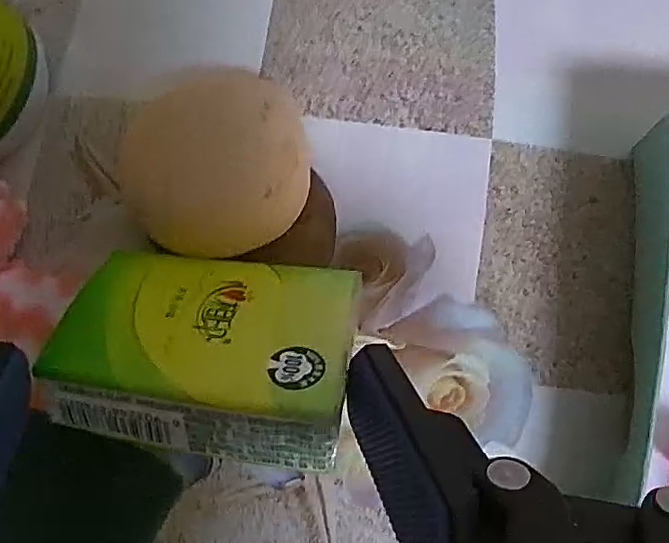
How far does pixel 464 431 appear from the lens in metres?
0.097

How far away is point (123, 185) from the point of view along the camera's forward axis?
0.473 feet

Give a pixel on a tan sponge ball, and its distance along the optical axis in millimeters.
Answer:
(217, 162), 143 millimeters

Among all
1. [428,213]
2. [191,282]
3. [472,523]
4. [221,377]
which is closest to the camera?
[472,523]

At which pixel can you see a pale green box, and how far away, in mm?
[660, 187], 128 mm

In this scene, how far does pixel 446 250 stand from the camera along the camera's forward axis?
0.510 ft

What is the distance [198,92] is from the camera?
0.152m

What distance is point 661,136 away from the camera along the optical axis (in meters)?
0.128

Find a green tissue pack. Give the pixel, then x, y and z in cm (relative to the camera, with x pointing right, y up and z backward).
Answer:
(212, 346), at (-2.3, -1.5, -11.6)

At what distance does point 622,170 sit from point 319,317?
3.72 inches

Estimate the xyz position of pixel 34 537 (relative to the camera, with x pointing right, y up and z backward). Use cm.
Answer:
(-5.9, -5.9, -10.9)

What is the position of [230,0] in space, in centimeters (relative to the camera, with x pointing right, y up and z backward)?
(-2.9, 8.1, -16.9)

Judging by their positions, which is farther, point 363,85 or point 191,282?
point 363,85

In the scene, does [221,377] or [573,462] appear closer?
[221,377]

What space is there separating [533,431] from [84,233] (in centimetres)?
13.4

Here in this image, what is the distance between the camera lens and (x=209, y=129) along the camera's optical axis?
0.482ft

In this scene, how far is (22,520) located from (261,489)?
0.062 m

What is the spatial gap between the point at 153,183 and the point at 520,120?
0.320 feet

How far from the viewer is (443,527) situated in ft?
0.257

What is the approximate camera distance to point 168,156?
14.3 centimetres
